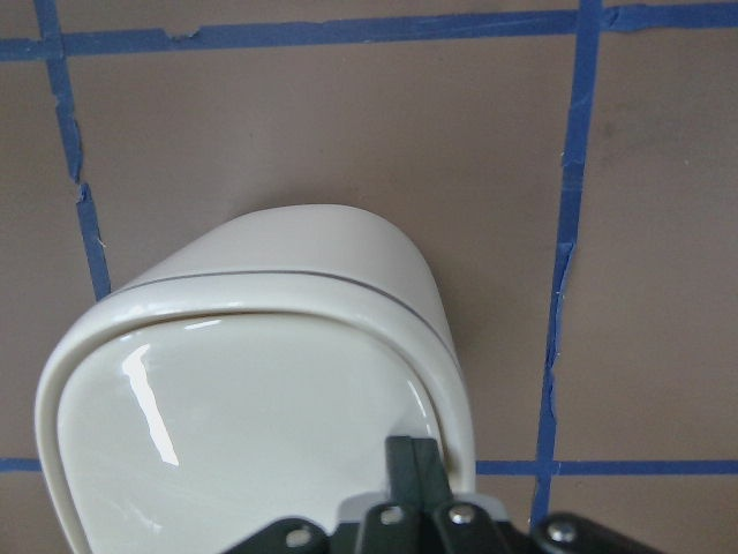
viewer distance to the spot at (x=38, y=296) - 28.8 centimetres
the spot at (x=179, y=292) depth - 13.9 centimetres
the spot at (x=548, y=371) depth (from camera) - 29.3 centimetres
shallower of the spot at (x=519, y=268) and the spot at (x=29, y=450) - the spot at (x=519, y=268)
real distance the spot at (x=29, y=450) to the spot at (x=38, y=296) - 10.8 centimetres
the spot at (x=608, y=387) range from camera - 29.4 centimetres
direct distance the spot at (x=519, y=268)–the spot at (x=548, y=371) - 6.3 centimetres
